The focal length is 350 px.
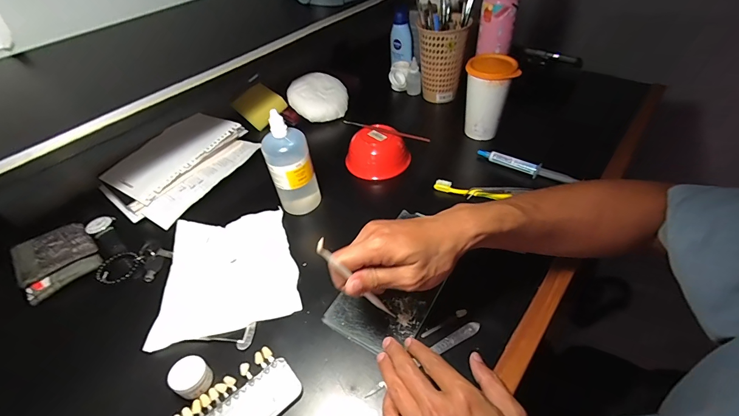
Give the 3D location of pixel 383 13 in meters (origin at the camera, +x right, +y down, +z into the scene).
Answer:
(0.029, -0.417, 0.742)

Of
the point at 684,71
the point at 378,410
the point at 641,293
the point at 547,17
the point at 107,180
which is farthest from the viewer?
the point at 641,293

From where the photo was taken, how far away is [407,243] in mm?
309

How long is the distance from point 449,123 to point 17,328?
2.689 ft

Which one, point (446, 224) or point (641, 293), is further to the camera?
point (641, 293)

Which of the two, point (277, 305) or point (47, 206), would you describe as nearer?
point (277, 305)

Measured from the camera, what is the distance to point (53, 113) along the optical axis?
52.2cm

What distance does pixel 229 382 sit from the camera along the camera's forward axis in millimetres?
352

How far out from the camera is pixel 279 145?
0.454m

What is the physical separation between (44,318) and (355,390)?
1.800 feet

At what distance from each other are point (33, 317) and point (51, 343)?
0.050 m

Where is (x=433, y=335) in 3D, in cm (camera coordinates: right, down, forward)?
(7.0, 13.8, 37.6)

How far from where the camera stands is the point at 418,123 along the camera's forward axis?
0.751 m

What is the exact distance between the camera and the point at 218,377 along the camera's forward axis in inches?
13.99

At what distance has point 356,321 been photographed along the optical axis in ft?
1.281

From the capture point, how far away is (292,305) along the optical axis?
0.414 m

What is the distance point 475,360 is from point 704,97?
110.8cm

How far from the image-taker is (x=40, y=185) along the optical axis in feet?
1.824

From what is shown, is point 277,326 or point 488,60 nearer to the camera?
point 277,326

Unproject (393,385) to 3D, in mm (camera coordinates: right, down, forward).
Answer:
(22, 160, 312)

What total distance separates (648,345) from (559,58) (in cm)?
87.1

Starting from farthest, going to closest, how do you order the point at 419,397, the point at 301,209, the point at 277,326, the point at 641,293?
the point at 641,293, the point at 301,209, the point at 277,326, the point at 419,397

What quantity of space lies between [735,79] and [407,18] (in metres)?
0.916
